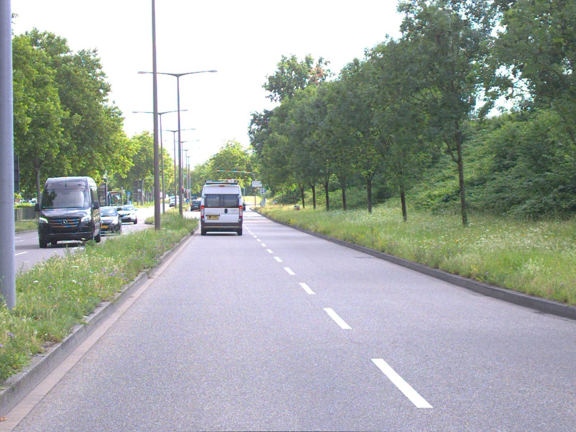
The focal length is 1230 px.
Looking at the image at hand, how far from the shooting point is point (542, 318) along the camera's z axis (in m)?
17.2

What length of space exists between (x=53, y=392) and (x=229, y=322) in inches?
240

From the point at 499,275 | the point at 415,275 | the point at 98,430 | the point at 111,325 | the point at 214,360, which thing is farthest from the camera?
the point at 415,275

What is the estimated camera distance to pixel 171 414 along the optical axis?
9.11 m

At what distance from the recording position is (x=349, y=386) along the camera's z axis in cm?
1051

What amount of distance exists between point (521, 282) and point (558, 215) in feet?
62.6

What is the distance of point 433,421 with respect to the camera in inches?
349

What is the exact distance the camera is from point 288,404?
31.6 feet

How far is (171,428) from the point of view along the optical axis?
8.50m

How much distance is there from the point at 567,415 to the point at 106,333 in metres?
6.88

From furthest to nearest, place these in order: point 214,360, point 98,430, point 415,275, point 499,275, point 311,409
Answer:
point 415,275 > point 499,275 > point 214,360 > point 311,409 > point 98,430

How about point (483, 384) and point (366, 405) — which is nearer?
point (366, 405)

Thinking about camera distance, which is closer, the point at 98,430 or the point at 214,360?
the point at 98,430

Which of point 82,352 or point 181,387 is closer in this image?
point 181,387

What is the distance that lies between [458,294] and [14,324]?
11.4 metres

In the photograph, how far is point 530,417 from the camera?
30.0ft

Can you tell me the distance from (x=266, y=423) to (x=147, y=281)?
12847 millimetres

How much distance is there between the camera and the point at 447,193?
68343 millimetres

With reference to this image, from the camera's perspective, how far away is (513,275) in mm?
21721

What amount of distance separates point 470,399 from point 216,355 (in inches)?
135

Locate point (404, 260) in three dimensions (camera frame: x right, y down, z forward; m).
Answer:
(3.12, 1.17, 32.95)

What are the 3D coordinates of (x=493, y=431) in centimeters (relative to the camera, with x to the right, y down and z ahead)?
(142, 148, 854)

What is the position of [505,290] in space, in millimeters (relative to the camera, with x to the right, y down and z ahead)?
(3667, 1253, 20831)
